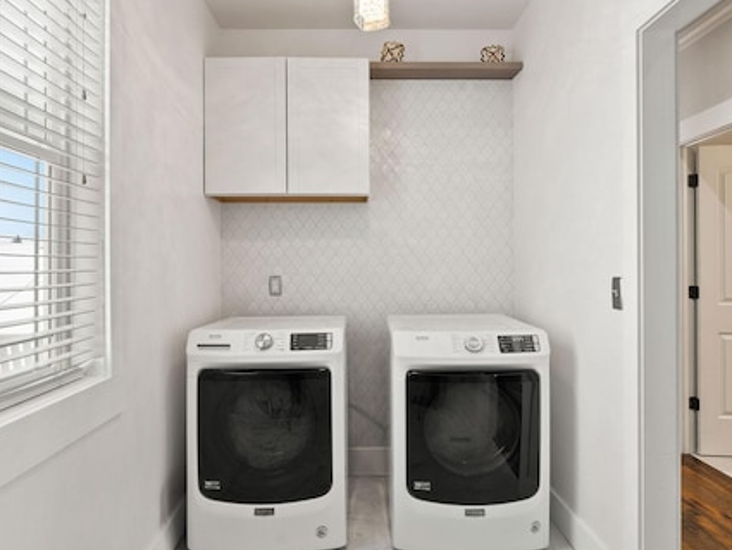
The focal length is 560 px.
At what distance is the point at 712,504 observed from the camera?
2.74 meters

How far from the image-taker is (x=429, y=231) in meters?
3.14

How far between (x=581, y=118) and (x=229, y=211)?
1881mm

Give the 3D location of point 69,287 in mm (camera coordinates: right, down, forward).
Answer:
(-831, 33, 1567)

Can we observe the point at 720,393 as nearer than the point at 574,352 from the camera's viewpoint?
No

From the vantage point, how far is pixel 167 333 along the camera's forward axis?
223 centimetres

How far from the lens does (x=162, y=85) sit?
218 centimetres

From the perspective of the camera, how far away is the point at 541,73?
8.63 feet

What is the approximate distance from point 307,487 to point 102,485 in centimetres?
82

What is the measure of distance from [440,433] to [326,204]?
4.77 feet

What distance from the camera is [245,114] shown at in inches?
109

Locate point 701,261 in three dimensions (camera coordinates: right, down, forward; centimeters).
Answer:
(209, -9, 344)

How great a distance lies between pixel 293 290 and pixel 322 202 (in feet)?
1.71

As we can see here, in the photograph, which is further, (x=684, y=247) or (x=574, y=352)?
(x=684, y=247)

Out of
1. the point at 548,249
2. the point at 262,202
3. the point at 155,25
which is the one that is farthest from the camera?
the point at 262,202

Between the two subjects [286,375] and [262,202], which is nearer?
[286,375]

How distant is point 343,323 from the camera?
2.49 metres

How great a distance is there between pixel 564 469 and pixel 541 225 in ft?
3.68

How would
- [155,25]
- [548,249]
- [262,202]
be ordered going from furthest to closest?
[262,202]
[548,249]
[155,25]

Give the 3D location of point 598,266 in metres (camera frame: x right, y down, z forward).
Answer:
(0.86, -0.03, 2.05)

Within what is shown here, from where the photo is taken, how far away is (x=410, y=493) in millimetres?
2254

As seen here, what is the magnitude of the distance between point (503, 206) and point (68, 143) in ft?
7.40

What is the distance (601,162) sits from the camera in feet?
6.60
